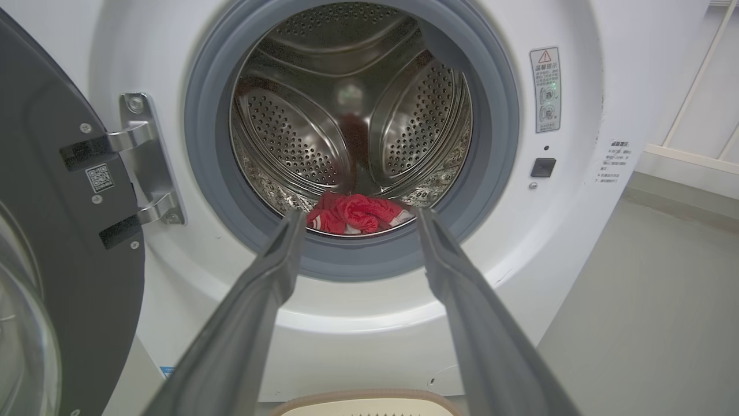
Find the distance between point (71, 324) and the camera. ~223 mm
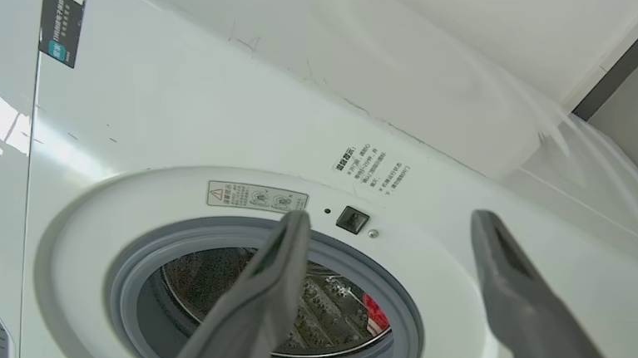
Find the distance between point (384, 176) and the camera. ~295 mm
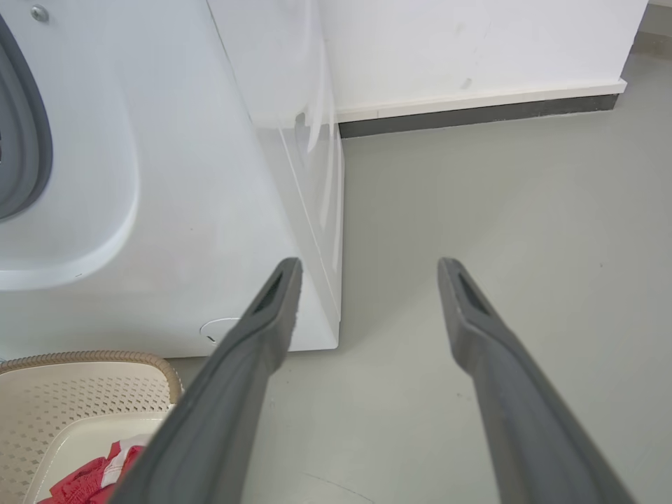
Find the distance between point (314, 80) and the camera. ~498 mm
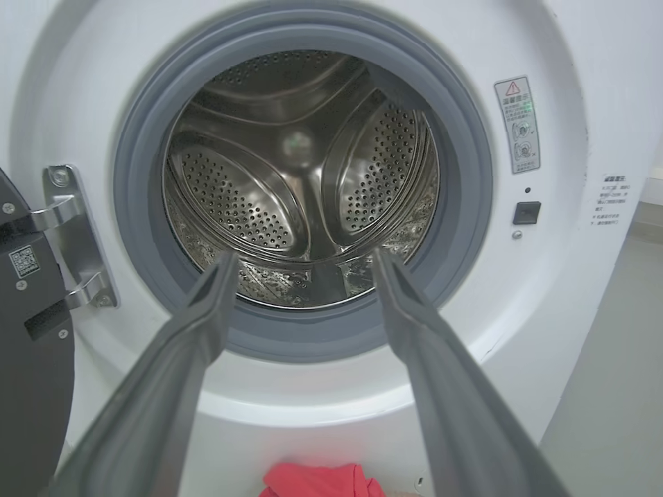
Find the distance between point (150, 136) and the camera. ~267 mm
